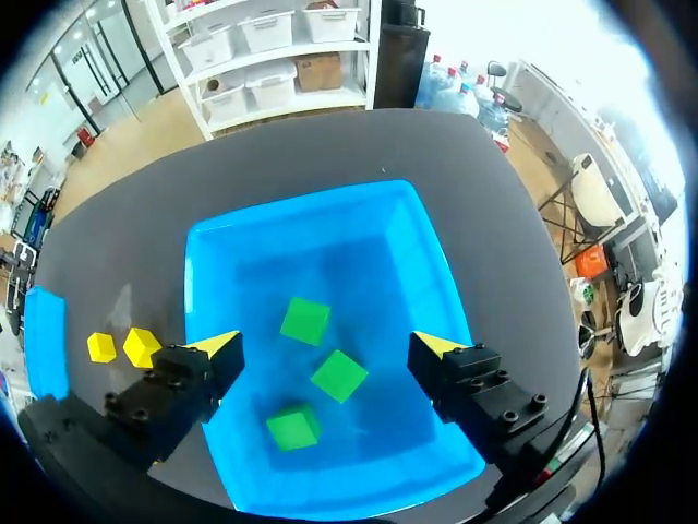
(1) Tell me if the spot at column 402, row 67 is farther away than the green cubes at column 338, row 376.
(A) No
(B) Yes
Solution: B
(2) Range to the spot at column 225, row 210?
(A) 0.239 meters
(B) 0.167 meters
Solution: A
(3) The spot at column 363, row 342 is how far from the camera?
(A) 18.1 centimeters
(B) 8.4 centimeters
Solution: A
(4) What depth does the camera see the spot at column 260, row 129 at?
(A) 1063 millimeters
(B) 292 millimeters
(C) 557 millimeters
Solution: B
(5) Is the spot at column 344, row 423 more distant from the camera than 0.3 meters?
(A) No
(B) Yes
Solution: A
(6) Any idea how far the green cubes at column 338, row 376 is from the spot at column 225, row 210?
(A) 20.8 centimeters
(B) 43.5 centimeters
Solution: A
